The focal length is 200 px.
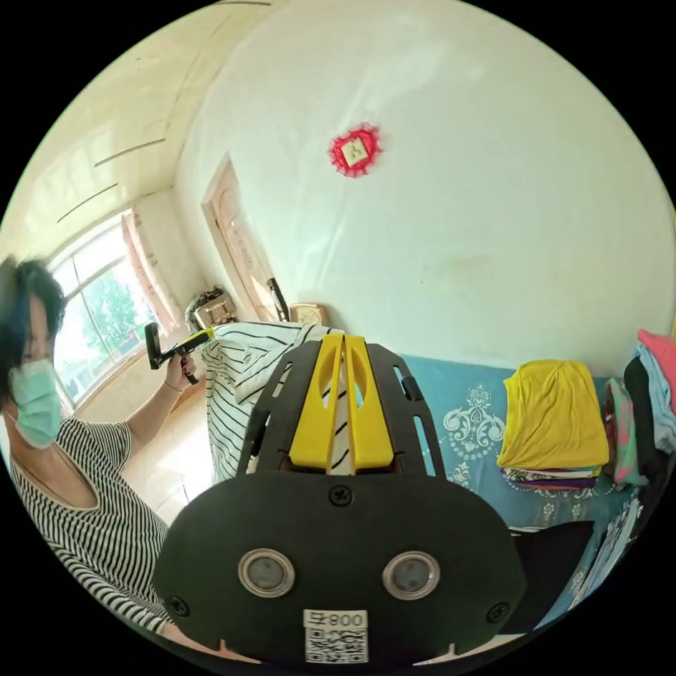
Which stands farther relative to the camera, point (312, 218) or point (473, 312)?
point (312, 218)

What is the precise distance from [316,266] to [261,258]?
93.8 cm

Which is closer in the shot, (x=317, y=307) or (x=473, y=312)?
(x=473, y=312)

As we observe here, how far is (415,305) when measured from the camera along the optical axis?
1.19 m

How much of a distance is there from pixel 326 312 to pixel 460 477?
151.2 cm

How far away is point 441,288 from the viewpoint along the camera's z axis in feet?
3.35

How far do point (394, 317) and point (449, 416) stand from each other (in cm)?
73.1

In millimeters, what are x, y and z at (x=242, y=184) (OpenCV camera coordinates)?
(-949, -1514, 1527)

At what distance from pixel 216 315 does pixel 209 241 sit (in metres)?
1.20

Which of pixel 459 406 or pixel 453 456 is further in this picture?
pixel 459 406

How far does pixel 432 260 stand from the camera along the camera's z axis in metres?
0.97

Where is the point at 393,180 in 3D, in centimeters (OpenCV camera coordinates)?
(28.7, -82.6, 84.3)

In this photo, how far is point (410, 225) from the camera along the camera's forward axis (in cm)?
94.0

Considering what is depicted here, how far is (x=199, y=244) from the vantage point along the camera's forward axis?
2.94 meters

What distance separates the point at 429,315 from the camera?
1.16 meters

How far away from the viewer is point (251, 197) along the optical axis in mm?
1563

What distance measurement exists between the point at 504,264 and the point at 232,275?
325.3 cm

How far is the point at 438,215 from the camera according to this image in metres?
0.82

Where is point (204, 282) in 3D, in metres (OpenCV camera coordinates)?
(-2.775, -1.167, 3.579)

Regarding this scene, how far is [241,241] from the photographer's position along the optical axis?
2.25 m

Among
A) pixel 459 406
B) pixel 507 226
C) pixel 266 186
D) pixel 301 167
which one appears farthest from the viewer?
pixel 266 186

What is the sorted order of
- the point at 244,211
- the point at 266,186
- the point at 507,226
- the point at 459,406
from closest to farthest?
the point at 507,226 → the point at 459,406 → the point at 266,186 → the point at 244,211

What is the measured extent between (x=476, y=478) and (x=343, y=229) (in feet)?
4.98
